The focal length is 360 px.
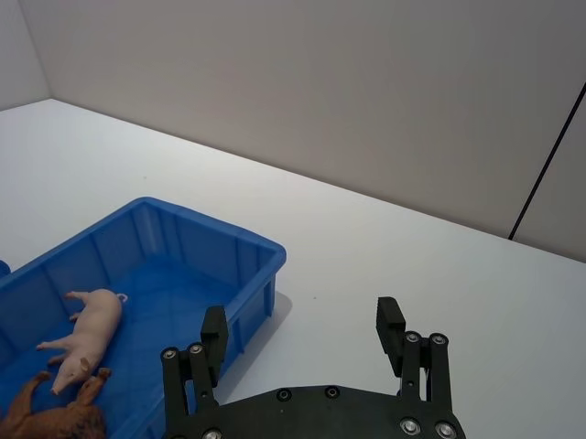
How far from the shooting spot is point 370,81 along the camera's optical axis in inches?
18.09

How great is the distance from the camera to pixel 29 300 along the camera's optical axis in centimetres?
29.0

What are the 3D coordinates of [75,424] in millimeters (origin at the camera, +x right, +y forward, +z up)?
(-138, 228, -131)

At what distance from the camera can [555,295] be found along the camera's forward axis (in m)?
0.38

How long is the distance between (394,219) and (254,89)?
0.944ft

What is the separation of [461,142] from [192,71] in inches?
16.98

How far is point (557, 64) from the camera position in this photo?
357 mm

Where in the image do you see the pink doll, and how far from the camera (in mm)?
(90, 327), 290 mm

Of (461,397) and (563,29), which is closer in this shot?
(461,397)

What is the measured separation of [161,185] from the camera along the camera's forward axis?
0.54 meters

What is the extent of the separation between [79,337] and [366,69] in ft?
1.39

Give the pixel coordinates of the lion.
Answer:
(55, 422)

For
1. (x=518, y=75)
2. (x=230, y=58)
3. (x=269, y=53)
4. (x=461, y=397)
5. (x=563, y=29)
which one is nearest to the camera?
(x=461, y=397)

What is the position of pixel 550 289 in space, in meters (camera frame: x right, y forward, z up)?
(0.284, 0.391, -0.076)

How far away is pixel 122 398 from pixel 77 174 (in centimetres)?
40.9

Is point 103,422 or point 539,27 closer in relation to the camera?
point 103,422

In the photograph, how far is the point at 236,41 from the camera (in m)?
0.53

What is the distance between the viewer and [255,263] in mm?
339

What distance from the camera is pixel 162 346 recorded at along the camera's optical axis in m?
0.31
